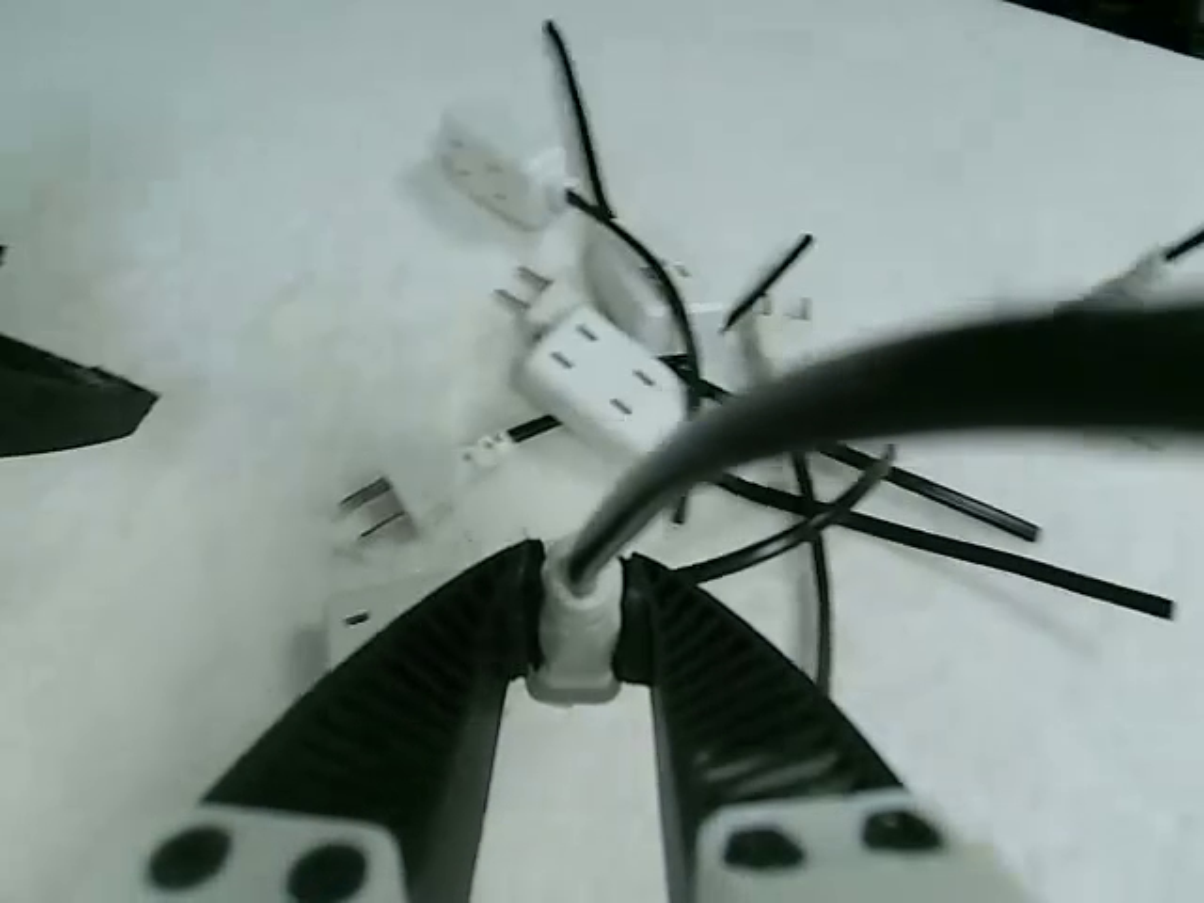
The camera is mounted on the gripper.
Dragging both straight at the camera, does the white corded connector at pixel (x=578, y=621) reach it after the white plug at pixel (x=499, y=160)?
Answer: no
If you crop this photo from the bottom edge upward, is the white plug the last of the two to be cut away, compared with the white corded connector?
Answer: yes
